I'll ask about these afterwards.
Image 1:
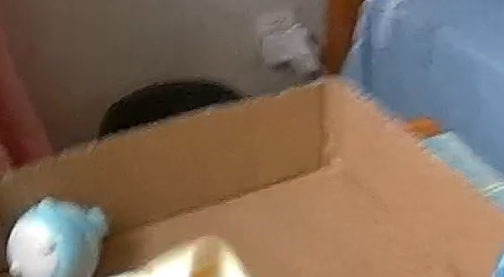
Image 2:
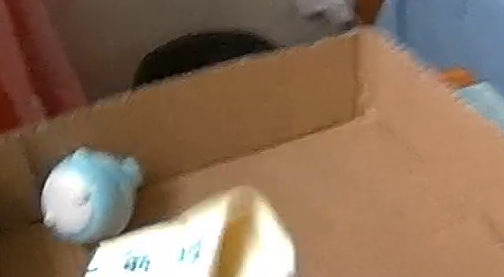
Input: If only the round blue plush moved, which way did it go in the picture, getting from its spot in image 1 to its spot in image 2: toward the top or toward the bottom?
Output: toward the top
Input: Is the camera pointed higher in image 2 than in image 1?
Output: no
